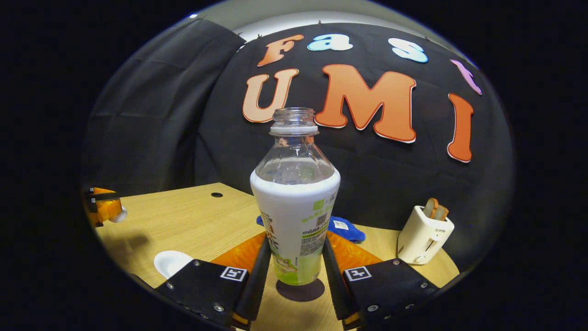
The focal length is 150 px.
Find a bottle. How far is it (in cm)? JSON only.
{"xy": [295, 178], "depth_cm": 7.5}
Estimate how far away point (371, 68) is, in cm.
31.6
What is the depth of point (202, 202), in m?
0.354
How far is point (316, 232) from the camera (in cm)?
8.8
